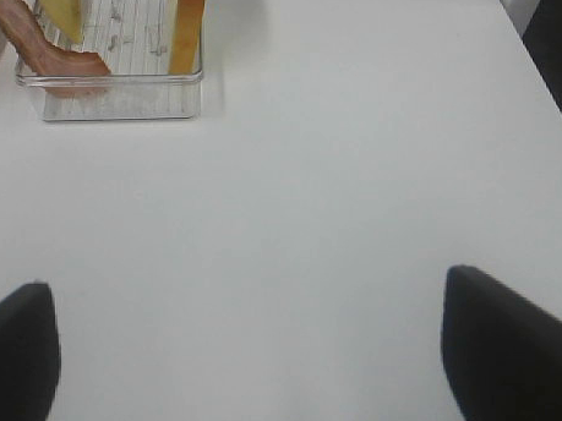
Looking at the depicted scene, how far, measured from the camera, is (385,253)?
410mm

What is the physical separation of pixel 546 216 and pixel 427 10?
231 mm

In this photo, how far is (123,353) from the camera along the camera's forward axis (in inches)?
14.11

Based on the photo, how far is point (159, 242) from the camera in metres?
0.40

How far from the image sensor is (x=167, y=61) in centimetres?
50.1

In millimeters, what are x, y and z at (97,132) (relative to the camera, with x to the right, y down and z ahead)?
(-139, -59, 452)

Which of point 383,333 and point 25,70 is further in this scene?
point 25,70

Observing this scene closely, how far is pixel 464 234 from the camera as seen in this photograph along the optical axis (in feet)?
1.40

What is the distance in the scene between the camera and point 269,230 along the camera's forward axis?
0.41 meters

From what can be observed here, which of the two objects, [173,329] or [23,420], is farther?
[173,329]

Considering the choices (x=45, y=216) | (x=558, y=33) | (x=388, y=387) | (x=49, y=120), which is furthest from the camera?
(x=558, y=33)

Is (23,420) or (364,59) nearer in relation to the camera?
(23,420)

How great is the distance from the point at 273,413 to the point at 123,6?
1.244 feet

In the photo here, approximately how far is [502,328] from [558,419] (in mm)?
16

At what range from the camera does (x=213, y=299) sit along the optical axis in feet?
1.25

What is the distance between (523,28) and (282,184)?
1.151ft

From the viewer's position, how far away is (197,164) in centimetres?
44.2

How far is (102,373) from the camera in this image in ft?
1.15

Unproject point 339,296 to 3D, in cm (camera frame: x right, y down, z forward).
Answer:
(3.6, 5.3, 39.0)

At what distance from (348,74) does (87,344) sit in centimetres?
29.6

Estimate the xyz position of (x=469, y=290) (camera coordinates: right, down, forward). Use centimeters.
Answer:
(3.3, 1.4, 11.1)

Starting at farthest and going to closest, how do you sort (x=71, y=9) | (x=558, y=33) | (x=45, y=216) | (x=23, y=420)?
(x=558, y=33), (x=71, y=9), (x=45, y=216), (x=23, y=420)

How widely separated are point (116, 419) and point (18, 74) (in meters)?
0.24
